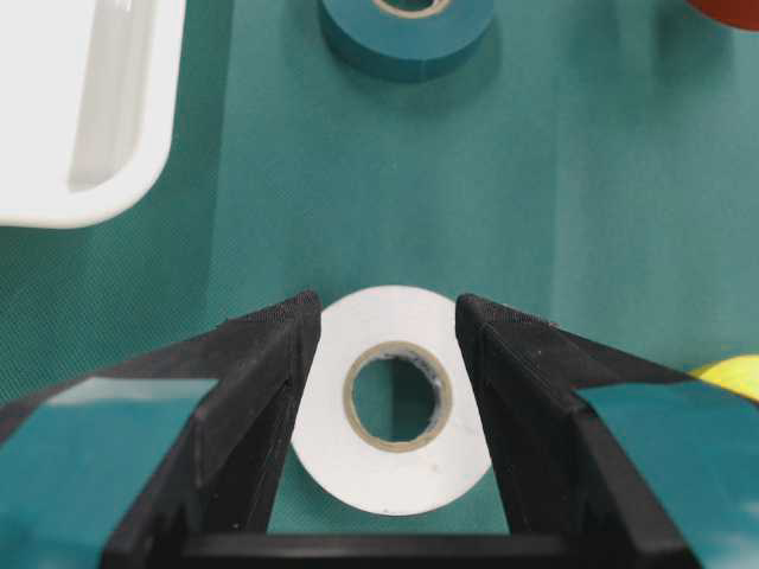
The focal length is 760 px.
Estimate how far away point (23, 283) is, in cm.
26.7
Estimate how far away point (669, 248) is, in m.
0.296
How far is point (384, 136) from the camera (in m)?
0.296
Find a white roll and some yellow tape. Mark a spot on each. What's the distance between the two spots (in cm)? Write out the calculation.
White roll: pixel (381, 323), depth ~ 26.0 cm
Yellow tape: pixel (737, 373), depth ~ 26.7 cm
Difference in the image plane ~ 12.8 cm
Depth difference = 26.7 - 26.0 = 0.7 cm
Straight-line distance = sqrt(difference in the image plane**2 + depth difference**2) = sqrt(12.8**2 + 0.7**2) = 12.8 cm
